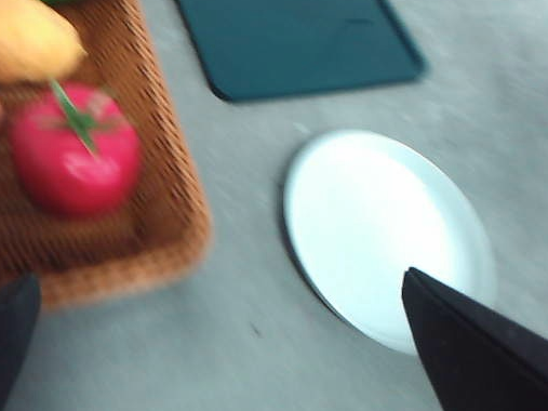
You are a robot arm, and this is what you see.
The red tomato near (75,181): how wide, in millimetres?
approximately 73mm
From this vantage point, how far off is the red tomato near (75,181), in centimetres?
approximately 28.4cm
